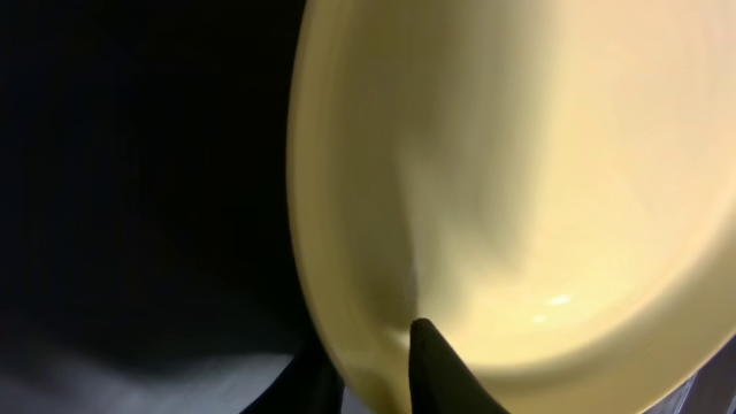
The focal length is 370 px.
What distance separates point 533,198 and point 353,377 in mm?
71

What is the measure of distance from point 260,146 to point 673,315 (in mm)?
165

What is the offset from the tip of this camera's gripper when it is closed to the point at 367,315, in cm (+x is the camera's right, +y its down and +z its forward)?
(0.0, -0.6, 0.1)

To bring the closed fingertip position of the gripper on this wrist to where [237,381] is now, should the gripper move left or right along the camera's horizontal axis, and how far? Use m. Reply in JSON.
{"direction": "left", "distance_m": 0.030}

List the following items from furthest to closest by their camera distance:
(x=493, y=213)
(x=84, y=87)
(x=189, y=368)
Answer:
(x=493, y=213) → (x=189, y=368) → (x=84, y=87)

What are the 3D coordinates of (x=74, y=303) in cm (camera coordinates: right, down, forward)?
(-5.6, 1.8, 6.9)

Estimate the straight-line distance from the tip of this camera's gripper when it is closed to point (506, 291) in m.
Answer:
0.048

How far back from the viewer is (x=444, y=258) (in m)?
0.102

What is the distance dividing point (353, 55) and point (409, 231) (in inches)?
1.74

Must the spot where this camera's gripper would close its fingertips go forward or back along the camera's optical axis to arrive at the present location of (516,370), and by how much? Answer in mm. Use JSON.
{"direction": "forward", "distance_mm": 28}

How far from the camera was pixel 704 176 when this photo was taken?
13.7cm

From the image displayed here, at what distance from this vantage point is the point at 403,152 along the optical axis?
0.296 feet

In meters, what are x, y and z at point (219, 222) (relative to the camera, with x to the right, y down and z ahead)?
(-0.031, 0.003, 0.075)

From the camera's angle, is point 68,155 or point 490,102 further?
point 490,102

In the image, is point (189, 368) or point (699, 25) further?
point (699, 25)

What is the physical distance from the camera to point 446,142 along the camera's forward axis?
94 millimetres

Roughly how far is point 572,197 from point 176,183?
111mm

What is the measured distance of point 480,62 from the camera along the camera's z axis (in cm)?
9.1

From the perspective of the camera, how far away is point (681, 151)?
0.424 feet

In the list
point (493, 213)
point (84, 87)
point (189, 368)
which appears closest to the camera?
point (84, 87)

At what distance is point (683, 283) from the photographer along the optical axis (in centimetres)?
14.7

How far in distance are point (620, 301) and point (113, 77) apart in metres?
0.168

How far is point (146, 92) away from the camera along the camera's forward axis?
0.063 metres

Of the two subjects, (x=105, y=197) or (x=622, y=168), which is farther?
(x=622, y=168)

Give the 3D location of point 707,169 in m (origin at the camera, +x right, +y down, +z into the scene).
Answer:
(0.124, -0.014, 0.136)

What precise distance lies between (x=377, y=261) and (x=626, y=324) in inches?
4.35

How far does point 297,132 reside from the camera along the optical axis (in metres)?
0.076
